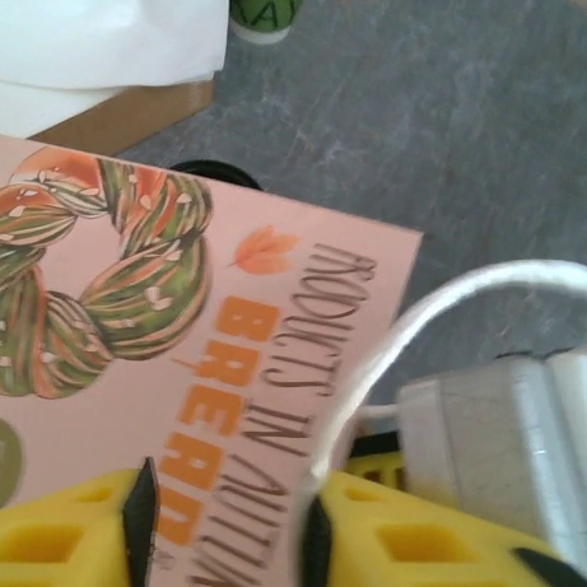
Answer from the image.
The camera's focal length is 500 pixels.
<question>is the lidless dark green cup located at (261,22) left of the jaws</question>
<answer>No.</answer>
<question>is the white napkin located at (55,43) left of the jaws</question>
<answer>Yes.</answer>
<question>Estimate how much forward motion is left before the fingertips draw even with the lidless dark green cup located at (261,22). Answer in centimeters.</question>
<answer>41.6 cm.</answer>
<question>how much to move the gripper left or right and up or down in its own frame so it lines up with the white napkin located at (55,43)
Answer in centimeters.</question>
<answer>Left by 12.6 cm, up by 8.7 cm.</answer>
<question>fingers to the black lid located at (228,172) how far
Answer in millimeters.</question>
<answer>299 mm.</answer>
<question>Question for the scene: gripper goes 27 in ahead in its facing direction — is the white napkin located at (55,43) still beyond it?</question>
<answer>No.</answer>
